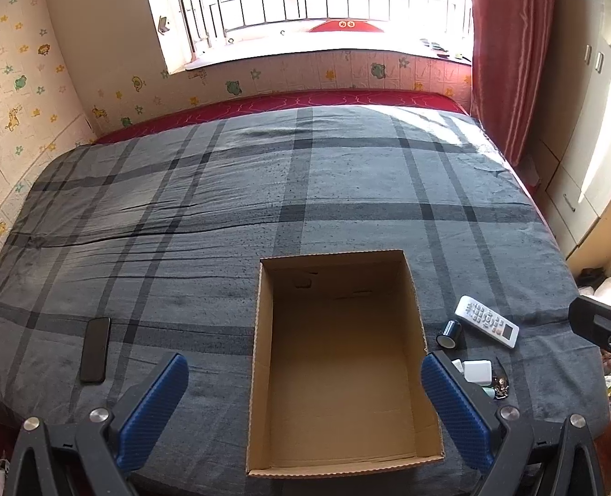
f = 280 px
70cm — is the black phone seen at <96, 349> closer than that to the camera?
yes
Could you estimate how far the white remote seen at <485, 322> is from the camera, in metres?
0.407m
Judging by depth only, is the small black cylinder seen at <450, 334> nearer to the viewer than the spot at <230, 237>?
yes
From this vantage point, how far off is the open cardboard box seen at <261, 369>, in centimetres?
32.3cm
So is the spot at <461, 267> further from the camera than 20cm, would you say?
yes
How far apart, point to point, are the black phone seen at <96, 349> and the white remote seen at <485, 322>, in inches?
29.8in
